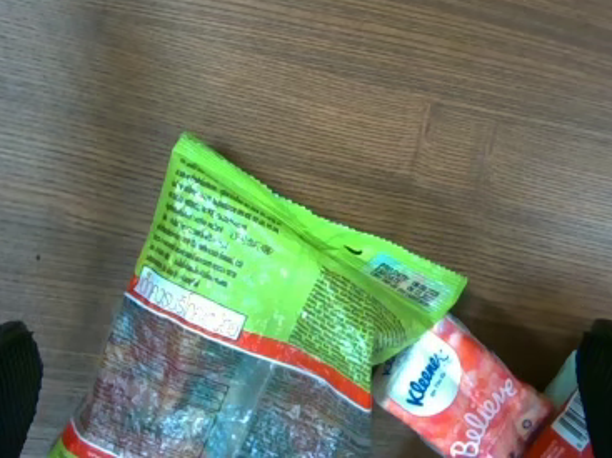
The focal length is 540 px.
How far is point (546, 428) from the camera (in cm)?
24.6
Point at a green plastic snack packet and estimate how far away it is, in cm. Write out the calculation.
Position in the image: (279, 300)
Endpoints: (126, 298), (367, 423)
Size in the image = √((367 - 126)² + (423 - 298)²) = 271 px
Actual size ≈ 11.4 cm
Distance = focal length × actual size / size in the image = 540 × 11.4 / 271 = 22.7 cm
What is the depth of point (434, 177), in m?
0.276
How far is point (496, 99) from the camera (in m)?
0.283
